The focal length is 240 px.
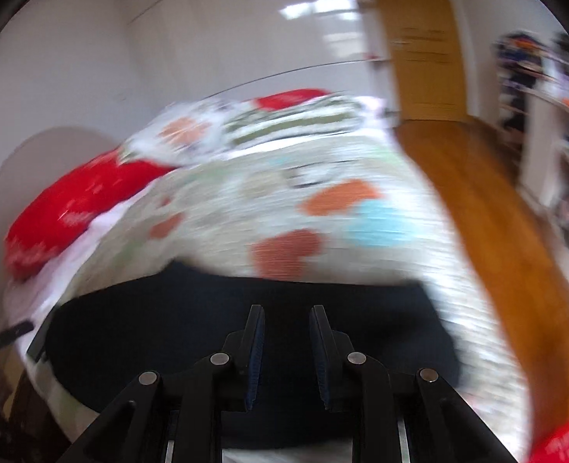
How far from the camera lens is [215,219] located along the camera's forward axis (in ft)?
1.353

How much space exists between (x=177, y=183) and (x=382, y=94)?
2.475m

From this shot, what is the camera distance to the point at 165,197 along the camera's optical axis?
589 mm

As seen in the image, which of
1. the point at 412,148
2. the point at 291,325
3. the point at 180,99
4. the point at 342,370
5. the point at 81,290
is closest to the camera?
the point at 342,370

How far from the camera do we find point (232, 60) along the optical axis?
171.0 cm

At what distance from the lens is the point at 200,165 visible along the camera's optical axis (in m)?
0.710

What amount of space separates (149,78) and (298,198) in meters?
2.585

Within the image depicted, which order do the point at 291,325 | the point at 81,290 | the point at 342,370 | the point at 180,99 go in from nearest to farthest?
the point at 342,370 → the point at 291,325 → the point at 81,290 → the point at 180,99

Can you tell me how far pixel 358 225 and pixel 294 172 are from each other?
8.54 inches

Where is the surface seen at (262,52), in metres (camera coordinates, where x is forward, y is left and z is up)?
(1.647, 0.187, 1.564)

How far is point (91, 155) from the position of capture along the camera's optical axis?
139.4 centimetres

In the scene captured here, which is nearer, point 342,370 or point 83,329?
point 342,370

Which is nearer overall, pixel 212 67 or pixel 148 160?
pixel 148 160

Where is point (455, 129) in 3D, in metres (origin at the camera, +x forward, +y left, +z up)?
(1.898, -1.803, 1.134)

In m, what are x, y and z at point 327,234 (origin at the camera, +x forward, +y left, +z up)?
(0.292, -0.053, -0.003)

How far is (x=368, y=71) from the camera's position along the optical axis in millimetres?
1607

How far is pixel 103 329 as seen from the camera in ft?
0.774

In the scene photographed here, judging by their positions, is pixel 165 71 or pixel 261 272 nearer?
pixel 261 272

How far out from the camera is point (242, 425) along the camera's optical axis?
136 mm

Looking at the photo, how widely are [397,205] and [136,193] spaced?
85.5 centimetres

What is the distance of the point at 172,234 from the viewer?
420 mm

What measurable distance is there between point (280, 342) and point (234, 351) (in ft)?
0.387

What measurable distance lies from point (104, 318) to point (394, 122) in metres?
2.762
